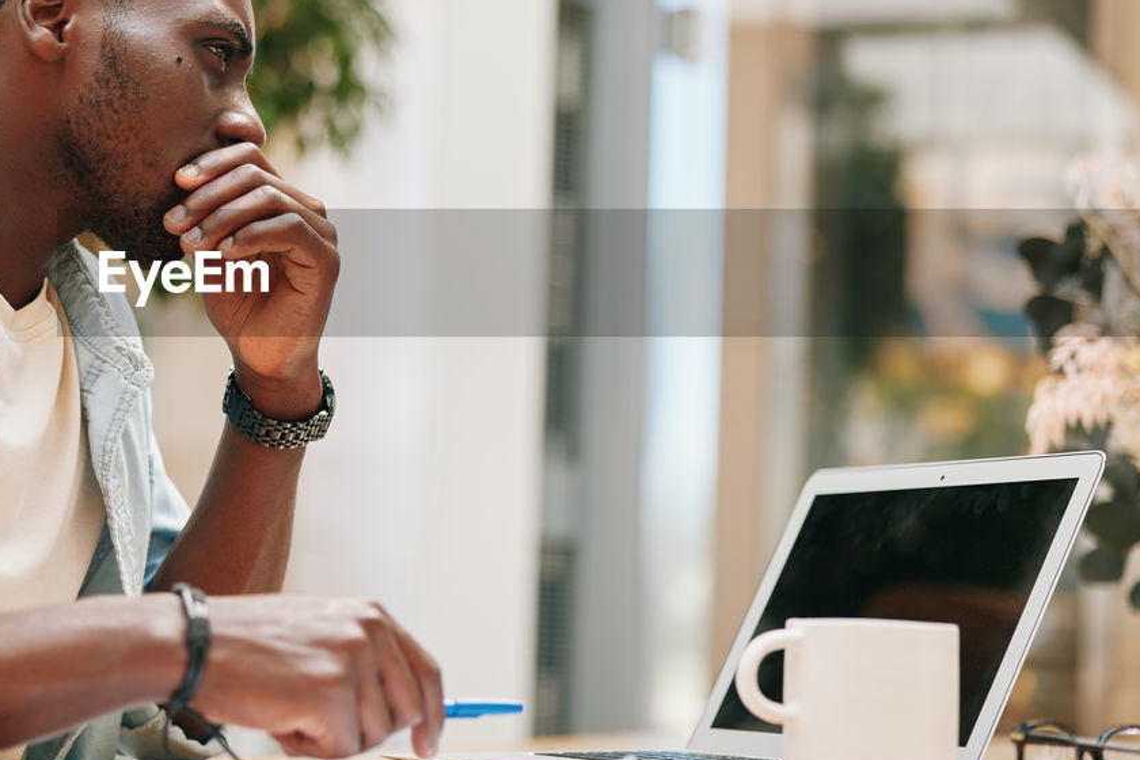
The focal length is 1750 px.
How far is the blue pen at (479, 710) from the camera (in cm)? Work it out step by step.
Edge pixels: (444, 709), (523, 709)
Real size across the line of sight ~ 5.2 cm
Size in pixels = 523 - 444 = 79 px
Distance = focal length * real size / size in pixels = 1750 * 5.2 / 79 = 115.2 cm
